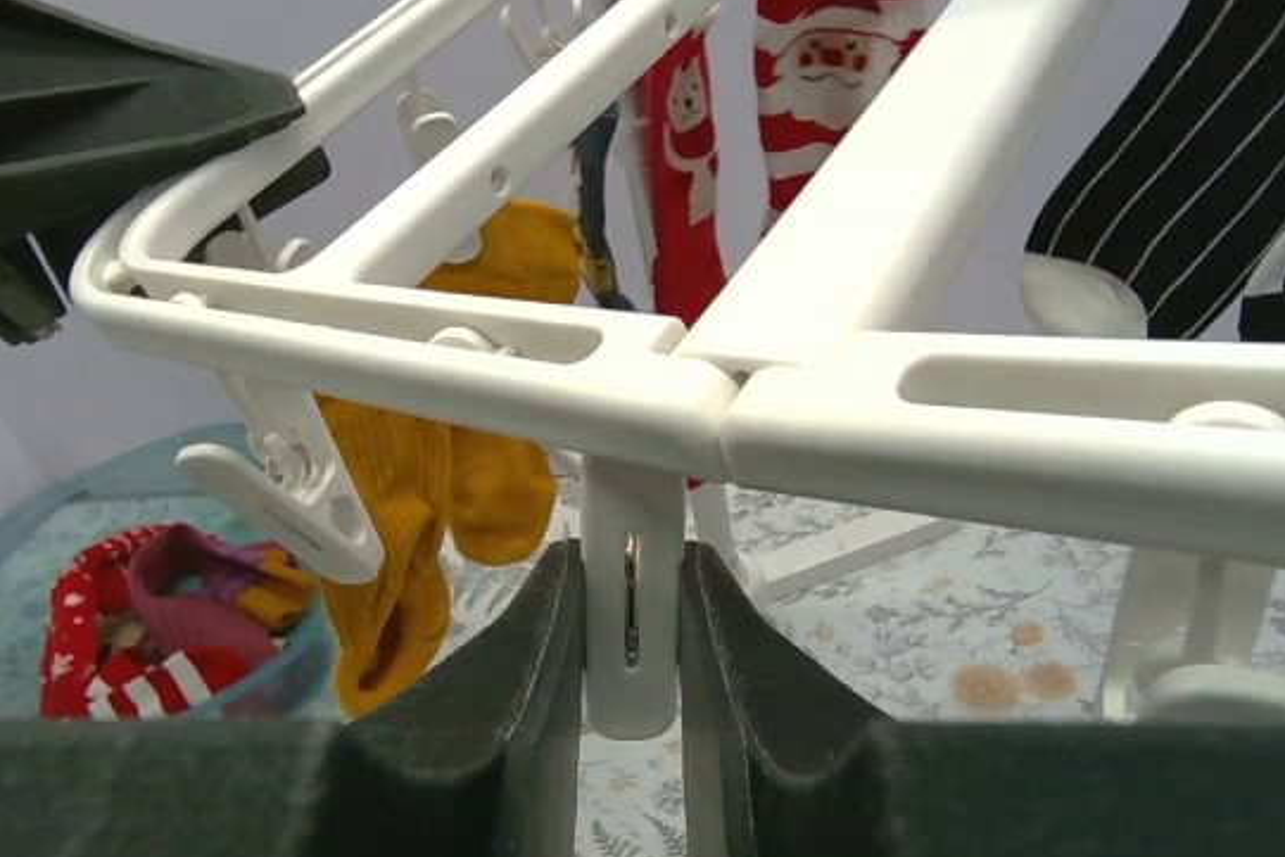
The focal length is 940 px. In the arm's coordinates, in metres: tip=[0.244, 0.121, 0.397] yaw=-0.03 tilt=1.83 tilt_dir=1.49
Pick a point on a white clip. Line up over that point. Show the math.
White clip: pixel (431, 127)
Spot straight below the gripper: (635, 567)
Offset right in the image ~ -0.059 m
Offset up in the image ~ 0.171 m
Image right, in the arm's axes = (cos(yaw), sin(yaw)) = (cos(-0.03), sin(-0.03)) = (1.000, -0.030)
Image up, in the arm's axes = (-sin(yaw), cos(yaw)) = (0.030, 1.000)
Move = offset right * image right + offset up * image up = -0.059 * (1.000, -0.030) + 0.171 * (0.030, 1.000) = (-0.054, 0.173) m
New position = tip + move = (0.244, 0.121) + (-0.054, 0.173) = (0.190, 0.294) m
Length of the move = sqrt((-0.054)**2 + 0.173**2) = 0.181 m
Already lined up (within 0.02 m)? 0.181 >= 0.02, so no
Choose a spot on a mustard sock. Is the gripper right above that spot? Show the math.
Mustard sock: pixel (393, 616)
Spot straight below the gripper: (635, 567)
Offset right in the image ~ -0.095 m
Offset up in the image ~ 0.093 m, ignoring height (the point only appears below the landing spot because of the viewpoint)
Image right, in the arm's axes = (cos(yaw), sin(yaw)) = (cos(-0.03), sin(-0.03)) = (1.000, -0.030)
Image up, in the arm's axes = (-sin(yaw), cos(yaw)) = (0.030, 1.000)
Move = offset right * image right + offset up * image up = -0.095 * (1.000, -0.030) + 0.093 * (0.030, 1.000) = (-0.092, 0.096) m
New position = tip + move = (0.244, 0.121) + (-0.092, 0.096) = (0.152, 0.217) m
Length of the move = sqrt((-0.092)**2 + 0.096**2) = 0.133 m
Lined up (within 0.02 m)? 0.133 >= 0.02, so no
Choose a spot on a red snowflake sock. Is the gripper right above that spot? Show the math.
Red snowflake sock: pixel (687, 164)
Spot straight below the gripper: (635, 567)
Offset right in the image ~ 0.014 m
Offset up in the image ~ 0.202 m
Image right, in the arm's axes = (cos(yaw), sin(yaw)) = (cos(-0.03), sin(-0.03)) = (1.000, -0.030)
Image up, in the arm's axes = (-sin(yaw), cos(yaw)) = (0.030, 1.000)
Move = offset right * image right + offset up * image up = 0.014 * (1.000, -0.030) + 0.202 * (0.030, 1.000) = (0.020, 0.202) m
New position = tip + move = (0.244, 0.121) + (0.020, 0.202) = (0.264, 0.323) m
Length of the move = sqrt(0.020**2 + 0.202**2) = 0.203 m
Lined up (within 0.02 m)? 0.203 >= 0.02, so no
